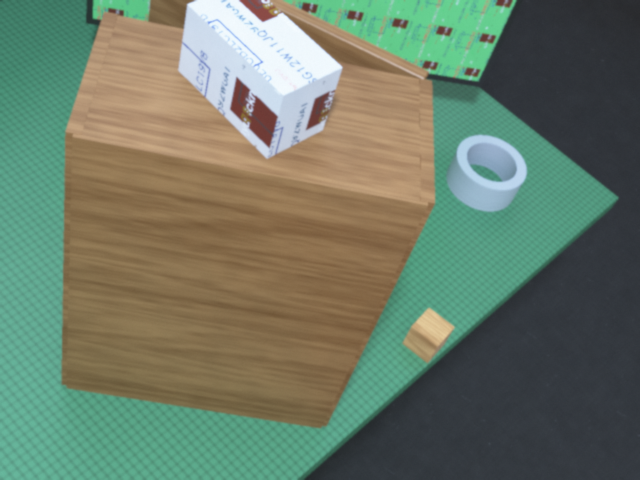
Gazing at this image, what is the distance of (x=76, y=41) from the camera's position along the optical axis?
140.0 centimetres

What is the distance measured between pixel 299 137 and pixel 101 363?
14.90 inches

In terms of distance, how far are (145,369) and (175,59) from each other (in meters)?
0.357

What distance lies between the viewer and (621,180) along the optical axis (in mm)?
2388

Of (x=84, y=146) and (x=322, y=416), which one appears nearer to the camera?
(x=84, y=146)

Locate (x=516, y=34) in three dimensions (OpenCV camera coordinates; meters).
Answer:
(0.553, -0.578, 2.668)

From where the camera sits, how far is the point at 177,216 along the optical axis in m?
0.815

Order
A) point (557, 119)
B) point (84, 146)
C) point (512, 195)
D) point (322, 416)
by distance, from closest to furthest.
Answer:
point (84, 146) → point (322, 416) → point (512, 195) → point (557, 119)

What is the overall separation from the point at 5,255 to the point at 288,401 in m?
0.392

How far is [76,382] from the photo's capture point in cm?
104.8

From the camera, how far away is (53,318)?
3.639 feet

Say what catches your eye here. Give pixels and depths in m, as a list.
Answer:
- box [258, 71]: 0.732 m

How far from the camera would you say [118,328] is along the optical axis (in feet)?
3.142

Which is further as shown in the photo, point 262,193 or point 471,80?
point 471,80

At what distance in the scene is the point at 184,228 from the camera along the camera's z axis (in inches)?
32.58

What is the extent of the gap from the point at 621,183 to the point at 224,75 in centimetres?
181.5

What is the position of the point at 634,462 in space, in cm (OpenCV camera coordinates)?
(62.4, 44.1, 188.2)

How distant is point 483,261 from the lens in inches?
51.59
